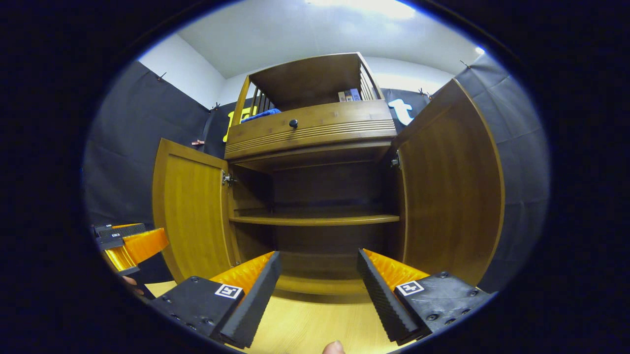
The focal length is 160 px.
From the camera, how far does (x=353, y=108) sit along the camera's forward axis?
0.412m

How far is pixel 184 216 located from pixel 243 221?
0.681 ft

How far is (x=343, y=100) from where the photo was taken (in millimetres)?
680

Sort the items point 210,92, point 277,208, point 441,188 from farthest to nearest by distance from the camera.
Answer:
point 210,92
point 277,208
point 441,188

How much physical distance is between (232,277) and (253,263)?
2.9 cm

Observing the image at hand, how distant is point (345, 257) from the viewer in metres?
0.689

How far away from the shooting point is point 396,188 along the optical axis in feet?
1.253

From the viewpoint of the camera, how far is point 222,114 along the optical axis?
1020 mm

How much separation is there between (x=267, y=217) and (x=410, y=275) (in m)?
0.521

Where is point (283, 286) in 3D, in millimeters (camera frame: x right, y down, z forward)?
(-125, 456, 465)

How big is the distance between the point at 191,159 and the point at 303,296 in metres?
0.658

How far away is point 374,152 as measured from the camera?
0.466 m

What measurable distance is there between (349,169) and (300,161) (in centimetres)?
25.7

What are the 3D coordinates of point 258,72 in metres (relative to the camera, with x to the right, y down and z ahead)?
(-0.297, -0.634, 0.582)

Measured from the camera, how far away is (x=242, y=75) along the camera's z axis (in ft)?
4.902

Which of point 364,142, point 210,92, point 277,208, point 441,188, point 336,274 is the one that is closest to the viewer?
point 441,188

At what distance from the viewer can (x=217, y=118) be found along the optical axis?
3.342 ft

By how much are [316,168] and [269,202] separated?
0.959 ft

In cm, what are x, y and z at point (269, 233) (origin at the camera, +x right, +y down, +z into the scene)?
(-23.7, 30.1, 73.5)

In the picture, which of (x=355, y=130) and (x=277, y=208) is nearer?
(x=355, y=130)

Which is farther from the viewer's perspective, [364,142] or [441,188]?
[364,142]

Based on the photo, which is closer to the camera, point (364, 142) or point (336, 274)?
point (364, 142)

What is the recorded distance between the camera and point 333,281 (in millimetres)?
490
